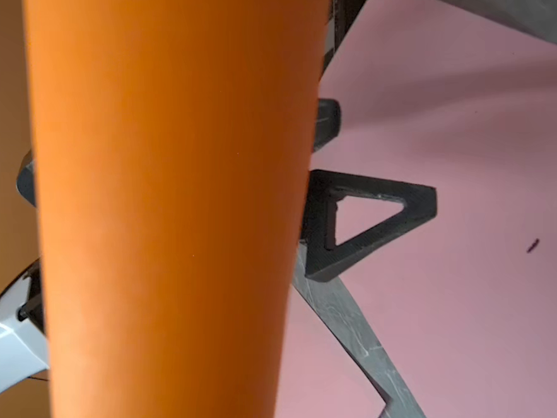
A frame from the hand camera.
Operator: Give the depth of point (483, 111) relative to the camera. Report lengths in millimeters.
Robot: 361 millimeters
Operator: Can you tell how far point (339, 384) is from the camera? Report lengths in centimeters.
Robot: 38.8 centimeters
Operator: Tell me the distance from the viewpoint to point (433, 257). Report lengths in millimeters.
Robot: 357 millimeters
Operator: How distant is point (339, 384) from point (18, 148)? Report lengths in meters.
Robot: 0.580 meters
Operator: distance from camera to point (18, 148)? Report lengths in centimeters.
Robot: 62.3 centimeters
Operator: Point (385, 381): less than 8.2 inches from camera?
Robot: No
